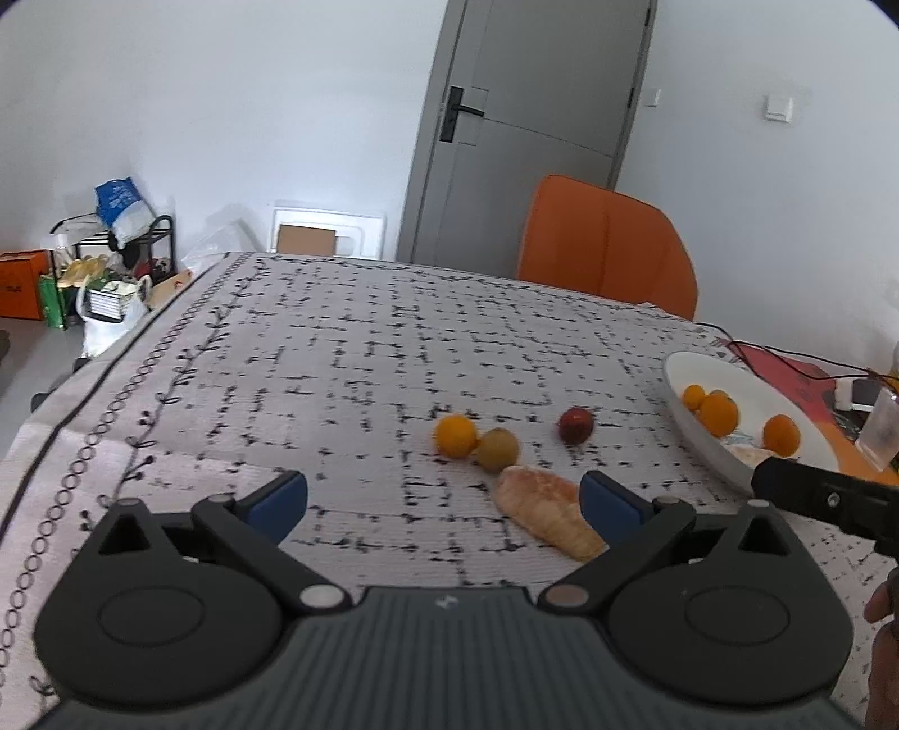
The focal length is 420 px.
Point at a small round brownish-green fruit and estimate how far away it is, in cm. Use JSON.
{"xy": [498, 450], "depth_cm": 22.9}
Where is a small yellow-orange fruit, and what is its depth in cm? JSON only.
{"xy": [781, 437], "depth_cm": 28.2}
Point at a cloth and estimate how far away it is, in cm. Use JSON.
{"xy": [326, 368], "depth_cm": 28.3}
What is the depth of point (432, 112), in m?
1.393
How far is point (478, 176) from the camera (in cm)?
156.5
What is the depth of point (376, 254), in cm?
166.6
